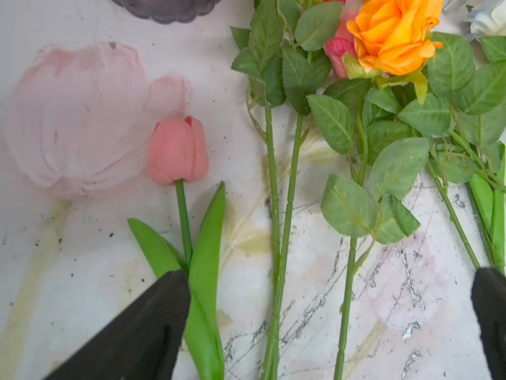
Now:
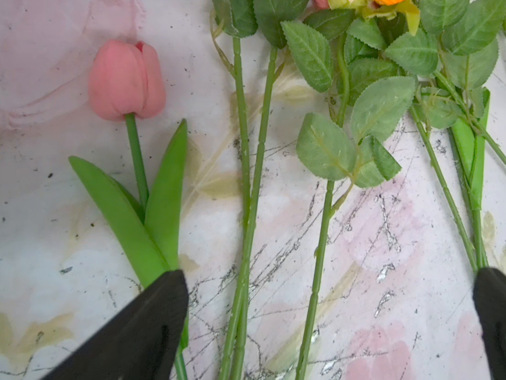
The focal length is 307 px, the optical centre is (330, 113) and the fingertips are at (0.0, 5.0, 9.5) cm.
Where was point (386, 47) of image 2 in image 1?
[400, 110]
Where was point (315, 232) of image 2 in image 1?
[340, 289]
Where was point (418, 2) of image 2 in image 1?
[427, 71]
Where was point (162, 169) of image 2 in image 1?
[203, 227]
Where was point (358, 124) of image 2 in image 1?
[377, 183]
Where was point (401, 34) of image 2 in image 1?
[413, 100]
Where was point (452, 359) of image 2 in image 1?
out of view
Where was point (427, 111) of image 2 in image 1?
[443, 167]
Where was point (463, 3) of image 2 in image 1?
[469, 70]
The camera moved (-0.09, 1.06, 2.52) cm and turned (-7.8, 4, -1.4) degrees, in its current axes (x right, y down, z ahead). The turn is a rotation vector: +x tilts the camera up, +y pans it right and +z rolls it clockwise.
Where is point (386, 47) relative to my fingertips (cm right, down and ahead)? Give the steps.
Same point in image 1: (400, 110)
Lens distortion: small, but non-square pixels can throw off triangulation
Depth ≈ 24.2 cm
Right of the camera ≈ 4.5 cm
Down from the camera ≈ -4.9 cm
From the fingertips = (right, down, depth) - fingertips = (4.5, -4.9, 24.2) - (0.0, 5.0, 9.5) = (4.5, -9.9, 14.7) cm
Between the fingers? no
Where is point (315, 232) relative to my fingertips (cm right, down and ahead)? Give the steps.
Same point in image 1: (340, 289)
Lens distortion: small
Corrected for the turn = (340, 289) rotated by (7.8, -4, 1.4) degrees = (315, 237)
Parallax in y = 237 - 232 = 5 px, too small to triangulate
Depth ≈ 22.0 cm
Right of the camera ≈ -1.1 cm
Down from the camera ≈ 8.0 cm
From the fingertips = (right, down, depth) - fingertips = (-1.1, 8.0, 22.0) - (0.0, 5.0, 9.5) = (-1.1, 3.0, 12.5) cm
Between the fingers? no
